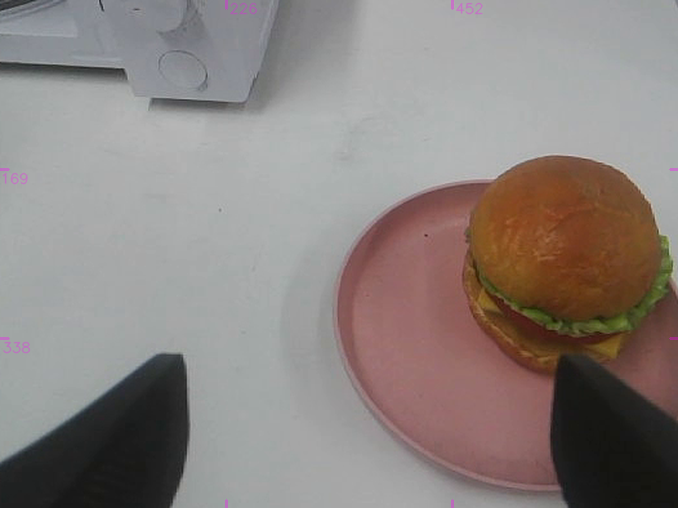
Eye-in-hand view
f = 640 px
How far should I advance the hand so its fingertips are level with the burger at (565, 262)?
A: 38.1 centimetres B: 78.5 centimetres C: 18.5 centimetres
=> C
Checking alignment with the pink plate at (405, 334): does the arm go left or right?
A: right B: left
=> A
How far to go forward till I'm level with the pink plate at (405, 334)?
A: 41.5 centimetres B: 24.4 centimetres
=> B
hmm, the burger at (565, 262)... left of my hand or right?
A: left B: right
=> B
